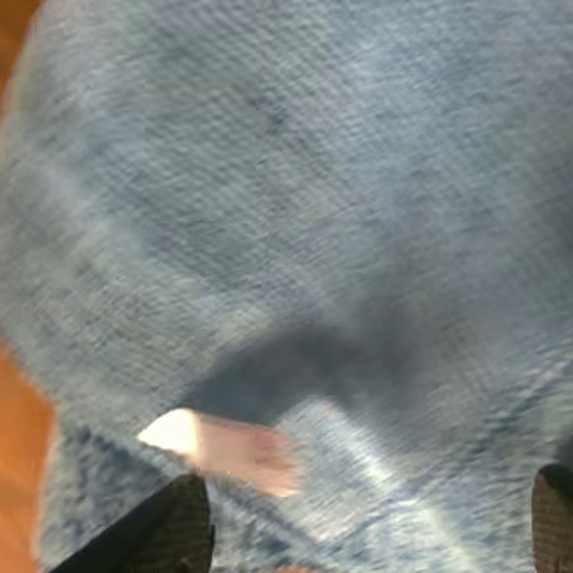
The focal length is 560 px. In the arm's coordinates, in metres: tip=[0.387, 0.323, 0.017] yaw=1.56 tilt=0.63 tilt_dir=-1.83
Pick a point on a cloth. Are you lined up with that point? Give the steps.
Cloth: pixel (478, 239)
Spot straight below the gripper: (428, 454)
Offset right in the image: about 0.009 m
Offset up in the image: about 0.044 m
Image right, in the arm's axes = (cos(yaw), sin(yaw)) = (cos(1.56), sin(1.56)) = (0.011, 1.000)
Image up, in the arm's axes = (-sin(yaw), cos(yaw)) = (-1.000, 0.011)
Move = offset right * image right + offset up * image up = 0.009 * (0.011, 1.000) + 0.044 * (-1.000, 0.011) = (-0.044, 0.009) m
Target = tip + move = (0.387, 0.323) + (-0.044, 0.009) = (0.343, 0.332) m
Length of the move = sqrt((-0.044)^2 + 0.009^2) = 0.045 m
Lined up (within 0.02 m)? 0.045 >= 0.02, so no
